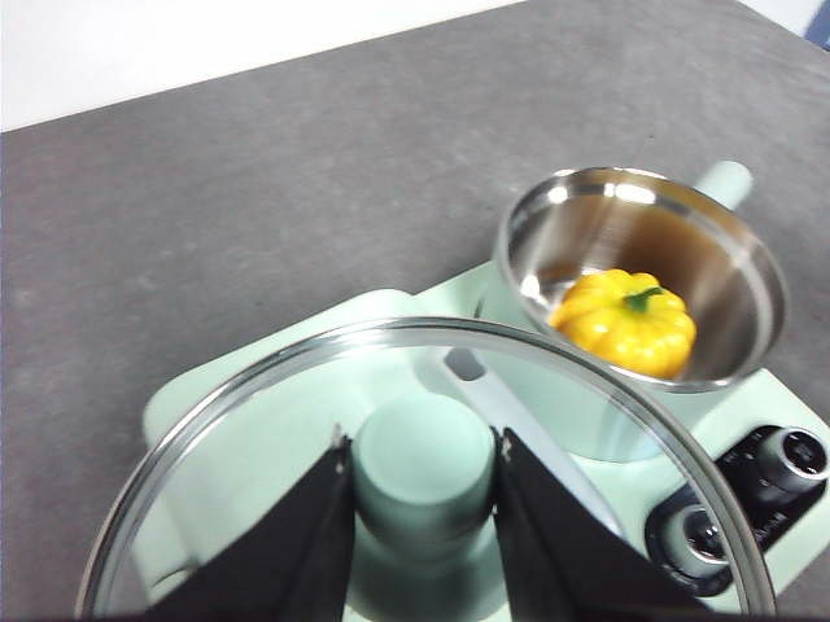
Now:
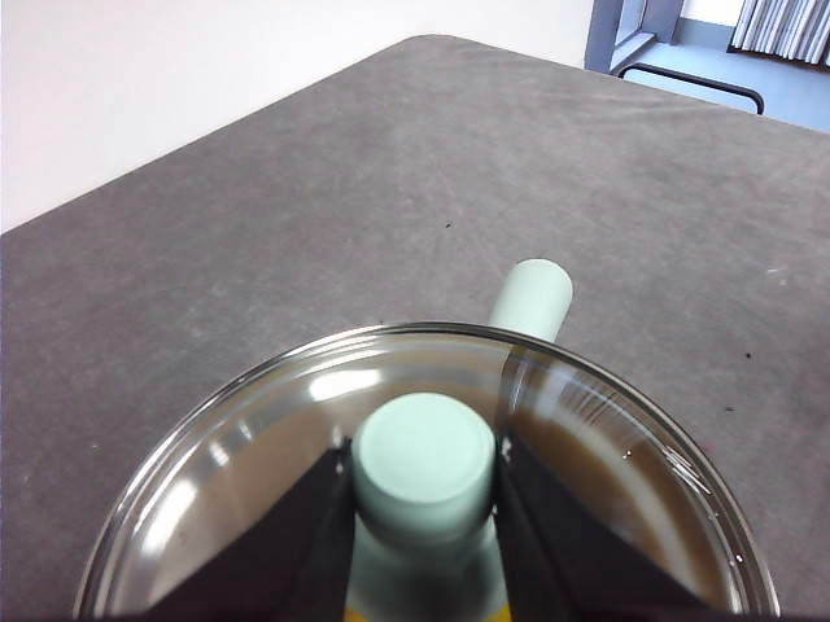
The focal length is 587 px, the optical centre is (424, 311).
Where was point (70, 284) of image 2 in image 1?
[379, 98]
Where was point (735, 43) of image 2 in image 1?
out of view
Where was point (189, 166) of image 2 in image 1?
[463, 34]
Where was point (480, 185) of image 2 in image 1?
[684, 113]
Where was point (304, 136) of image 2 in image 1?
[552, 33]
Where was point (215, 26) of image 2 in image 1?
out of view
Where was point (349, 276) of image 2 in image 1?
[568, 151]
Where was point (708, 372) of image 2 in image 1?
[812, 293]
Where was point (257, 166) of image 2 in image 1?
[513, 48]
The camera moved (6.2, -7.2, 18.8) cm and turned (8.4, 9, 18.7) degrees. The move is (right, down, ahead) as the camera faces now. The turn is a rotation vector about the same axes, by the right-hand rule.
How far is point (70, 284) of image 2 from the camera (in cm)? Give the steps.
Same point in image 1: (379, 98)
Lens distortion: small
Without the rotation = (379, 98) rotated by (-8.4, -9, -18.7) degrees = (237, 225)
Disparity in x = 237 - 70 = 167 px
Pixels from centre = 237 - 424 = -187 px
Depth = (focal length × move right - pixels from centre × move ahead) / disparity = (587 × 6.2 - (-187) × 18.8) / 167 = (3639.4 - (-3515.6)) / 167 = 7155 / 167 = 42.8 cm
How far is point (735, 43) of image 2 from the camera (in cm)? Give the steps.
Same point in image 1: out of view, so can't triangulate
Estimated depth ≈ 283.3 cm
